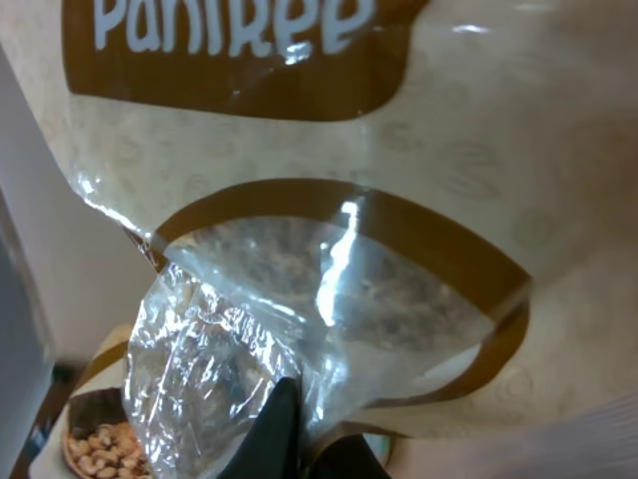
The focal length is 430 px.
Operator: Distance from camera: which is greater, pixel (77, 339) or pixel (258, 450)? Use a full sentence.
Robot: Of pixel (77, 339) and pixel (258, 450), the one sitting further away is pixel (77, 339).
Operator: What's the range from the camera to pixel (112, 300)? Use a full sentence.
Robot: The z-distance from the camera to pixel (112, 300) is 99.3 cm.
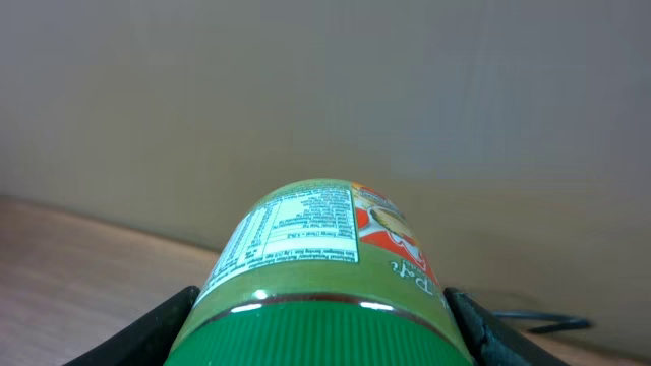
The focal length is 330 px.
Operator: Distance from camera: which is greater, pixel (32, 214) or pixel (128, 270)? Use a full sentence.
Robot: Of pixel (32, 214) and pixel (128, 270), the one sitting further away is pixel (32, 214).
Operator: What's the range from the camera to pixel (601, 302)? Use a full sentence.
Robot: The z-distance from the camera to pixel (601, 302) is 24.0 cm.
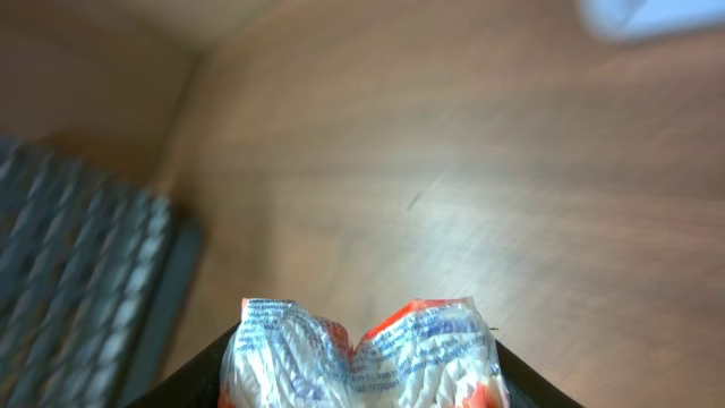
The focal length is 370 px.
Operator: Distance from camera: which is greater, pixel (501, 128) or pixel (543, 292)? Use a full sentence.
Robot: Of pixel (501, 128) and pixel (543, 292), the one sitting further away is pixel (501, 128).
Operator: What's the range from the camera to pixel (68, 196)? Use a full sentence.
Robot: The z-distance from the camera to pixel (68, 196) is 33.5 cm.
